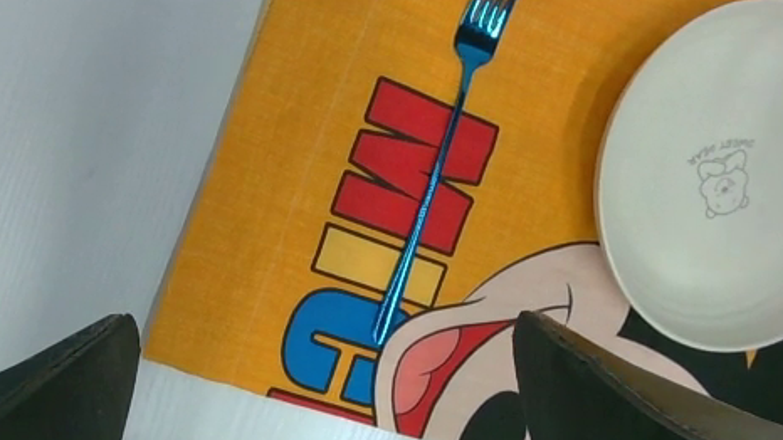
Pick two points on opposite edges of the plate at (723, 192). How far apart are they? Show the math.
True span ≈ 19.5 cm
Edge pixels: (722, 7), (722, 350)
Apparent span = 350 - 7 = 343 px
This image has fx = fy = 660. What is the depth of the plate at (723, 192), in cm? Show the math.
Distance = focal length · true span / apparent span = 660 · 19.5 / 343 = 37.5 cm
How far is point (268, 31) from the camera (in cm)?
32.4
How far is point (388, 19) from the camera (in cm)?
33.5
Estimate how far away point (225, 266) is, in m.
0.339
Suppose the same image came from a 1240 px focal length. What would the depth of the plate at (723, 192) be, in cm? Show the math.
Distance = focal length · true span / apparent span = 1240 · 19.5 / 343 = 70.5 cm
